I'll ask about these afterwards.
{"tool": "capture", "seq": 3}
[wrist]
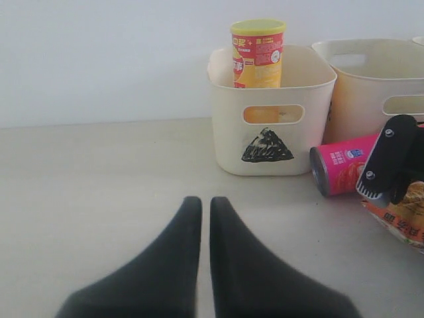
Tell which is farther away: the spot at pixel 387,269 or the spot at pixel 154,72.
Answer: spot at pixel 154,72
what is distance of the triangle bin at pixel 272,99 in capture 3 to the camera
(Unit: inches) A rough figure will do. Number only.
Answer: 16
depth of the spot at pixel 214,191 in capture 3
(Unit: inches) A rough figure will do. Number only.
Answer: 18
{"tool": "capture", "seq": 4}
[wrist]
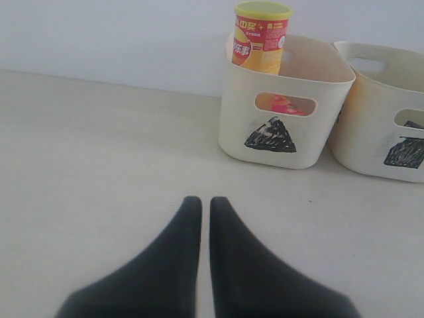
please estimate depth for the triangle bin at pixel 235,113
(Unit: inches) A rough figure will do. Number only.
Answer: 18
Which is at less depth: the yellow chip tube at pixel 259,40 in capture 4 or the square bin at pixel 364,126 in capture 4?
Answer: yellow chip tube
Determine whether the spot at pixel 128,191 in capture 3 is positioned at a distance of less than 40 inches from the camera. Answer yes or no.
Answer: Yes
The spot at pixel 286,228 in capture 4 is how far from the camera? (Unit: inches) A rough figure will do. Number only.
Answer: 15
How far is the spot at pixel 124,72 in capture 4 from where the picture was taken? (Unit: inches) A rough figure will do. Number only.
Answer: 26
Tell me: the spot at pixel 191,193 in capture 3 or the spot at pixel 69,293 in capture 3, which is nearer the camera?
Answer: spot at pixel 69,293 in capture 3
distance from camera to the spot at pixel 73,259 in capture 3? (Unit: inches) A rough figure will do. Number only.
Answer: 14
